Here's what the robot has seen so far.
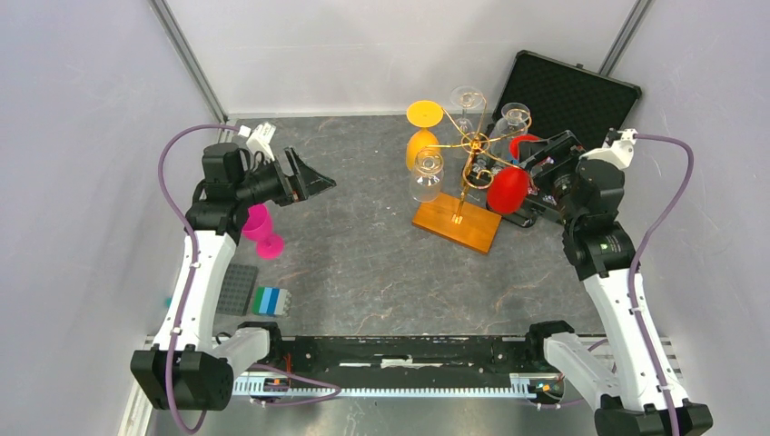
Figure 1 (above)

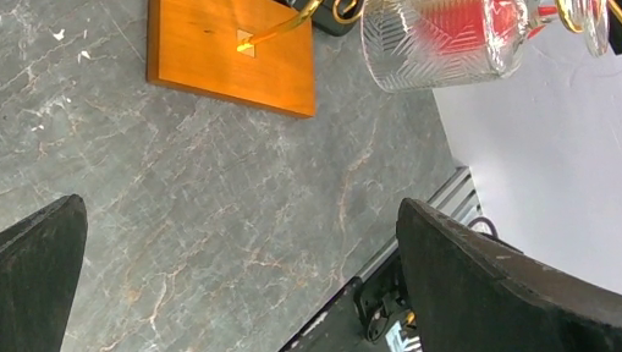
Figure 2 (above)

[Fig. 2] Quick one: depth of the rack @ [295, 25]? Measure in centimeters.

about 48.3 centimetres

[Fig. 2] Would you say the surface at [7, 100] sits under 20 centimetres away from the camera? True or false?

false

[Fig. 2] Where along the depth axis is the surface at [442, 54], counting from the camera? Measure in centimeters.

about 29.0 centimetres

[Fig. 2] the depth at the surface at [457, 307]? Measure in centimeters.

about 11.2 centimetres

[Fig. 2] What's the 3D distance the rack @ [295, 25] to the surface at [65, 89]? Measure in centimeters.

about 21.3 centimetres

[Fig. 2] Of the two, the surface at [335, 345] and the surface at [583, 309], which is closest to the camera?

the surface at [583, 309]

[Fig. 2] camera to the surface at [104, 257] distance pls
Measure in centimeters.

about 40.2 centimetres

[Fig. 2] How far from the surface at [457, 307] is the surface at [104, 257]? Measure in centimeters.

about 34.9 centimetres

